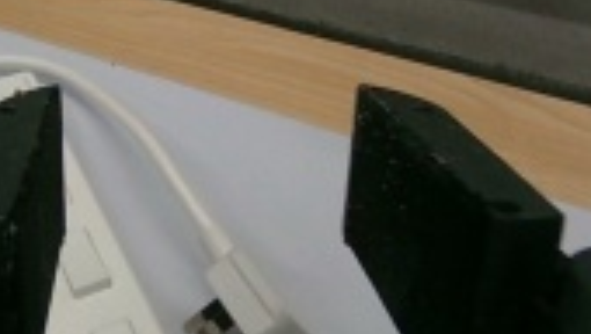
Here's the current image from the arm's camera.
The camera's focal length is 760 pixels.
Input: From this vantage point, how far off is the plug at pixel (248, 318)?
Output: 25.3 cm
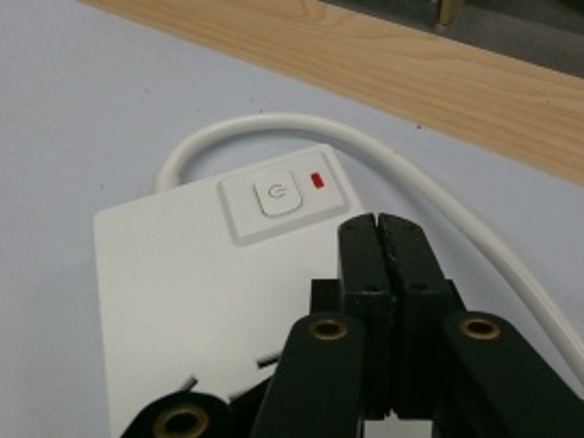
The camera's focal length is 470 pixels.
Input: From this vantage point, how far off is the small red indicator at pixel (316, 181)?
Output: 15.6 cm
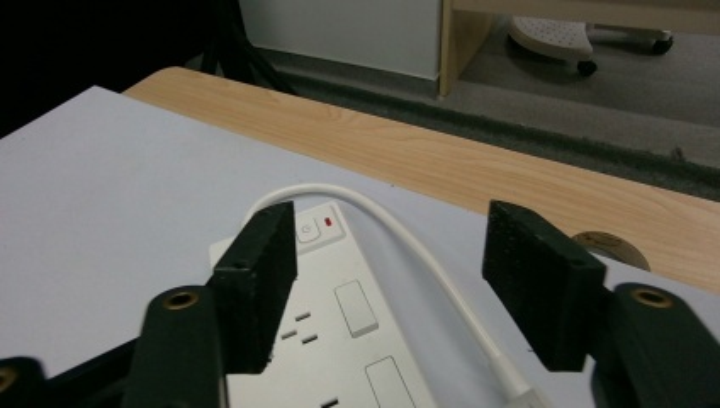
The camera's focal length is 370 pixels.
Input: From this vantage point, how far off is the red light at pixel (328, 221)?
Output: 22.6 cm
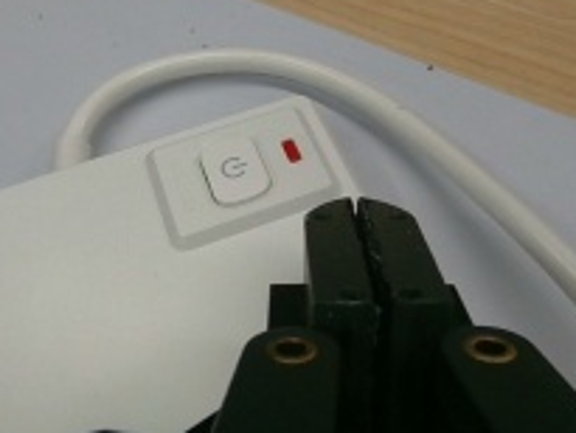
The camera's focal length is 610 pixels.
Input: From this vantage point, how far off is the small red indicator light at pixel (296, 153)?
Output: 14.0 cm
